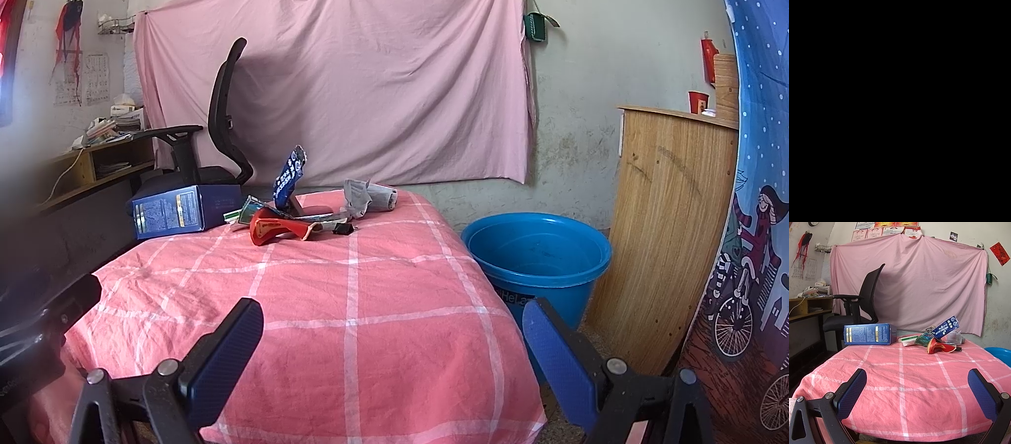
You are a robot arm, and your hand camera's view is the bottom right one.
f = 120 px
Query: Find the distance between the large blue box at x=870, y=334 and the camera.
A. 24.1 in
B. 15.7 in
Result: B.
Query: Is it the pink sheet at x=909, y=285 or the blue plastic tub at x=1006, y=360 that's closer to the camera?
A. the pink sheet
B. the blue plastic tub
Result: B.
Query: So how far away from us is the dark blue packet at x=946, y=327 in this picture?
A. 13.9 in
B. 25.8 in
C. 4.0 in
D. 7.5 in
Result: A.
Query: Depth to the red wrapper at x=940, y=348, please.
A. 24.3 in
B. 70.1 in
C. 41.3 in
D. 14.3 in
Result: D.
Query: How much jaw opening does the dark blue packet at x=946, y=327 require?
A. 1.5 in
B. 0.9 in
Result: A.
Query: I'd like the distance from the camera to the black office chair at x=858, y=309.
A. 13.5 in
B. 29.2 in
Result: B.
